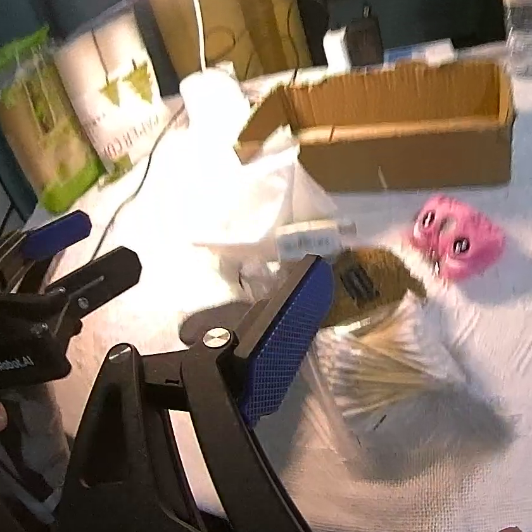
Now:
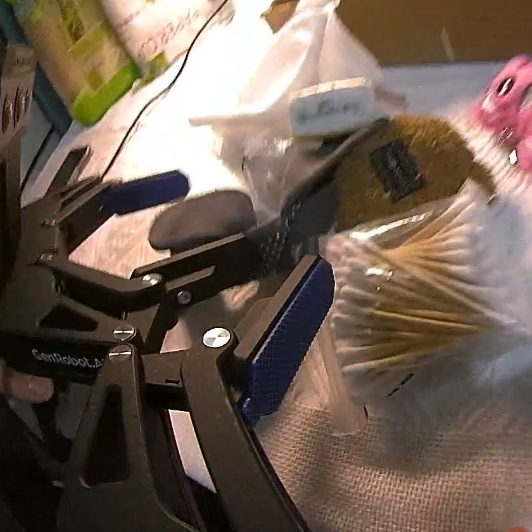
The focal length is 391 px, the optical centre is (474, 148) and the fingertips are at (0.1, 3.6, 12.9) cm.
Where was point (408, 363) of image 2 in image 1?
[384, 407]
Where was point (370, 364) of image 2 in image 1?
[359, 410]
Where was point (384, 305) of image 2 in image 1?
[364, 373]
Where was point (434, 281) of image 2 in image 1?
[394, 356]
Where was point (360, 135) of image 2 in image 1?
[333, 263]
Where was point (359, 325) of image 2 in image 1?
[349, 387]
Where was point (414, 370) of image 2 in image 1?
[387, 413]
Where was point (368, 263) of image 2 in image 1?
[350, 347]
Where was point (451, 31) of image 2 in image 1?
[385, 168]
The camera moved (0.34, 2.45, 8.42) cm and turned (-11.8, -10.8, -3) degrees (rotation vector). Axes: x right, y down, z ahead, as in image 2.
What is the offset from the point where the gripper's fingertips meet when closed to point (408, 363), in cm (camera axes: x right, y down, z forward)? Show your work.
Match in image 1: (384, 407)
Lens distortion: too large to triangulate
Depth ≈ 11.9 cm
Right of the camera ≈ -2.3 cm
Down from the camera ≈ 7.4 cm
From the fingertips = (right, down, depth) − fingertips = (-2.3, 7.4, 11.9) − (0.1, 3.6, 12.9) = (-2.4, 3.8, -1.0) cm
Between the fingers? no
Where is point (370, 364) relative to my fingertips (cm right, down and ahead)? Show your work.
Match in image 1: (359, 410)
Lens distortion: too large to triangulate
Depth ≈ 11.5 cm
Right of the camera ≈ -3.5 cm
Down from the camera ≈ 7.4 cm
From the fingertips = (right, down, depth) − fingertips = (-3.5, 7.4, 11.5) − (0.1, 3.6, 12.9) = (-3.6, 3.8, -1.4) cm
Between the fingers? no
